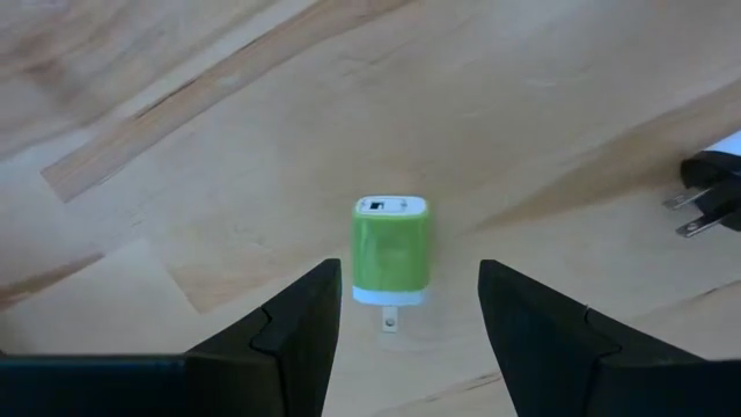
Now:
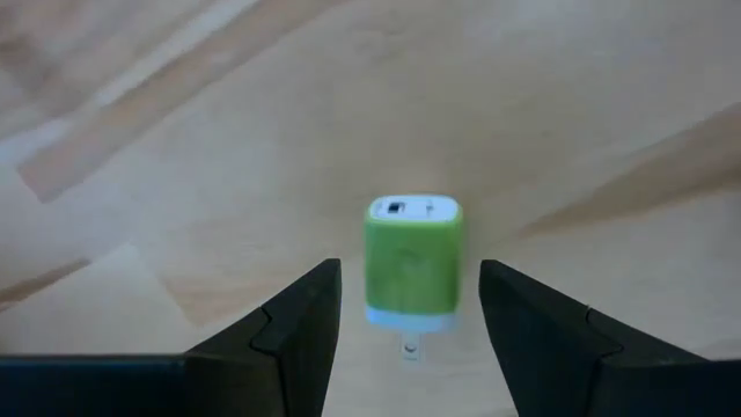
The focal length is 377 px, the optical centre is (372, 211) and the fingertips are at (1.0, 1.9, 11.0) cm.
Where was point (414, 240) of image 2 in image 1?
[392, 231]
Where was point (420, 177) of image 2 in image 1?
[396, 179]
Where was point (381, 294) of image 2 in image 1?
[364, 276]
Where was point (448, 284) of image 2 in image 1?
[421, 266]
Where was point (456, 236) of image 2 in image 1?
[426, 228]
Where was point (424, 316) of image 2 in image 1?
[401, 293]
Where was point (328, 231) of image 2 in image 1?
[319, 224]
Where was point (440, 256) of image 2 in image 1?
[413, 244]
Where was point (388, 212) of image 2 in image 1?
[370, 209]
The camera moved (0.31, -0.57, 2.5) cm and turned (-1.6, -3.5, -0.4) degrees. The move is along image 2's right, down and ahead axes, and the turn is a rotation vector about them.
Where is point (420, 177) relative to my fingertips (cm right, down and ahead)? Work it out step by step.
Same point in image 1: (396, 179)
Lens distortion: small
With the camera's turn undone = (396, 179) rotated by (1.6, 3.5, 0.4) degrees = (420, 168)
Parallax in y = 168 - 177 = -9 px, too small to triangulate
Depth by eye ≈ 12.6 cm
Right of the camera = (x - centre x) × depth / focal length = (420 - 372) × 12.6 / 377 = 1.6 cm
Down from the camera = (y - centre y) × depth / focal length = (177 - 211) × 12.6 / 377 = -1.1 cm
From the fingertips = (right, down, depth) - fingertips = (1.6, -1.1, 12.6) - (1.0, 1.9, 11.0) = (0.6, -3.0, 1.6) cm
Between the fingers? no
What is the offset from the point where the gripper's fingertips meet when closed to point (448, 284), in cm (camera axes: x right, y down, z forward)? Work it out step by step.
Same point in image 1: (421, 266)
Lens distortion: small
With the camera's turn undone = (421, 266) rotated by (1.6, 3.5, 0.4) degrees = (444, 256)
Parallax in y = 256 - 284 = -28 px
Pixels from centre = 256 - 211 = 45 px
Depth = (focal length × move down - pixels from centre × move ahead) / parallax = (377 × (-0.57) - 45 × 2.5) / (-28) = (-214.89 - 112.5) / (-28) = -327.39 / (-28) = 11.7 cm
Right of the camera = (x - centre x) × depth / focal length = (448 - 372) × 11.7 / 377 = 2.4 cm
Down from the camera = (y - centre y) × depth / focal length = (284 - 211) × 11.7 / 377 = 2.3 cm
From the fingertips = (right, down, depth) - fingertips = (2.4, 2.3, 11.7) - (1.0, 1.9, 11.0) = (1.4, 0.4, 0.7) cm
Between the fingers? maybe
